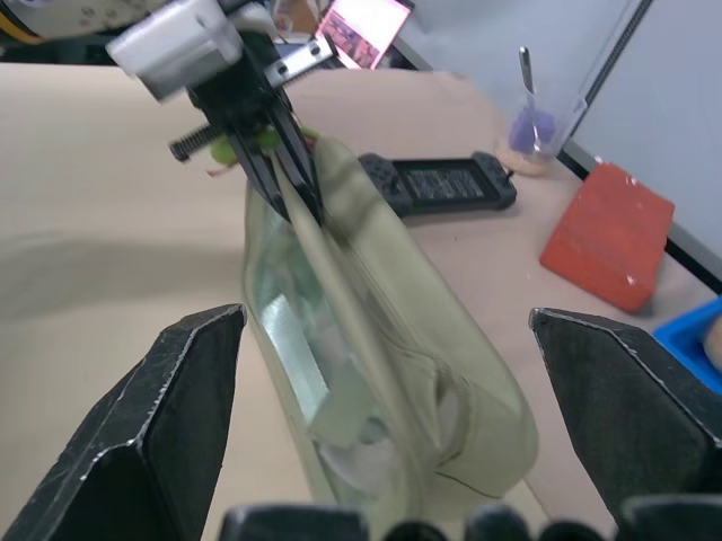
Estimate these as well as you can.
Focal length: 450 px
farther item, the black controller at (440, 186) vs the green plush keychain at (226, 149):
the black controller
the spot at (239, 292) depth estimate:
16 inches
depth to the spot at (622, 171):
25 inches
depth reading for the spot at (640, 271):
19 inches
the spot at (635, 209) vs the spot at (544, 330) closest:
the spot at (544, 330)
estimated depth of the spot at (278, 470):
12 inches
